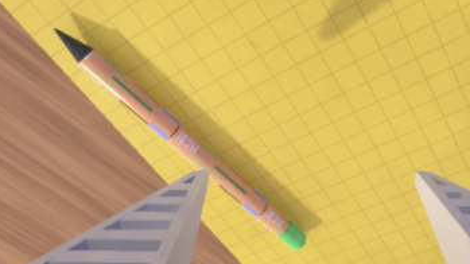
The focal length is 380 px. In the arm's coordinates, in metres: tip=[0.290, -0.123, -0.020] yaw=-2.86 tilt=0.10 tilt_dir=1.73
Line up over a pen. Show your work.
Pen: pixel (181, 139)
Going straight down, the gripper lands at: (306, 116)
Gap right in the picture: about -0.053 m
Gap up in the picture: about -0.007 m
Picture right, in the arm's axes = (cos(yaw), sin(yaw)) = (cos(-2.86), sin(-2.86)) = (-0.961, -0.278)
Picture up, in the arm's axes = (-sin(yaw), cos(yaw)) = (0.278, -0.961)
Move = gap right * picture right + gap up * picture up = -0.053 * (-0.961, -0.278) + (-0.007) * (0.278, -0.961) = (0.049, 0.021) m
Target = tip + move = (0.290, -0.123) + (0.049, 0.021) = (0.339, -0.102) m
Length of the move = sqrt(0.049^2 + 0.021^2) = 0.053 m
Lined up before the move (within 0.02 m)? 0.053 >= 0.02, so no
